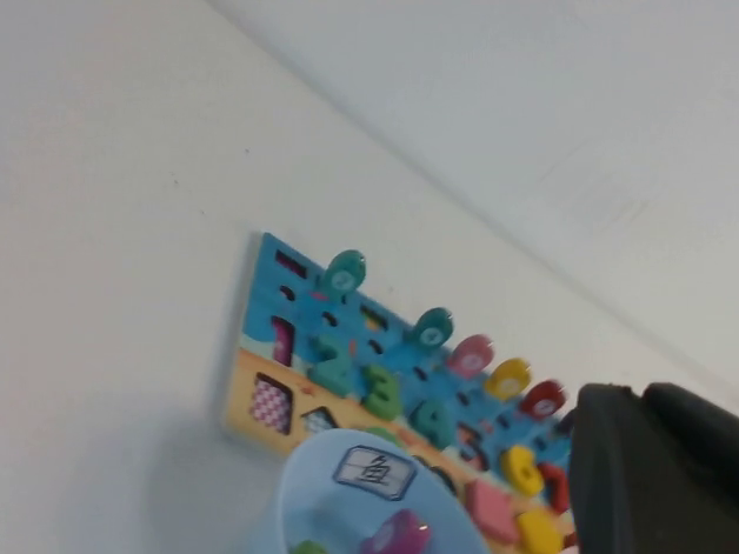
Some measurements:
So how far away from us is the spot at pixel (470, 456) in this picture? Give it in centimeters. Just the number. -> 40.6
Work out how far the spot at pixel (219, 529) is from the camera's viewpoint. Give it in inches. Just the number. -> 11.4
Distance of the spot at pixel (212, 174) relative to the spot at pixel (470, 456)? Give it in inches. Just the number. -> 9.4
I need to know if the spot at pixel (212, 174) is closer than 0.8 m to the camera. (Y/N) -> Y
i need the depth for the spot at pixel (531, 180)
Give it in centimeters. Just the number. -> 70.5
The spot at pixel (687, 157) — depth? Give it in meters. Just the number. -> 0.687
